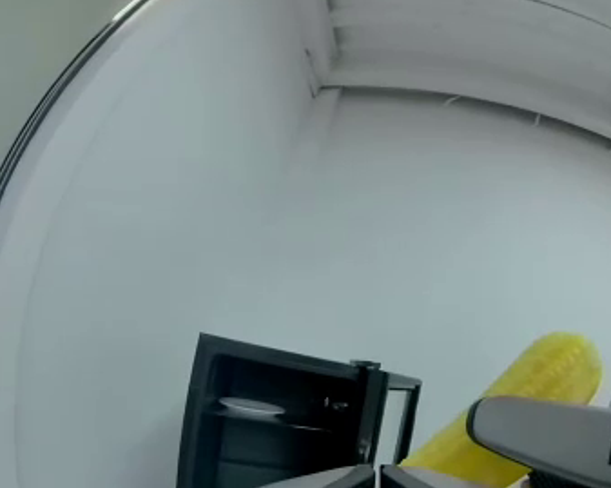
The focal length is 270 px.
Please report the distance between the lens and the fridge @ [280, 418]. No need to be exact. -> 60 cm
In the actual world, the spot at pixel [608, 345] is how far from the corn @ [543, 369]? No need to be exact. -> 150 cm
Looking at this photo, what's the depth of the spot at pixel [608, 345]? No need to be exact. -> 74 cm
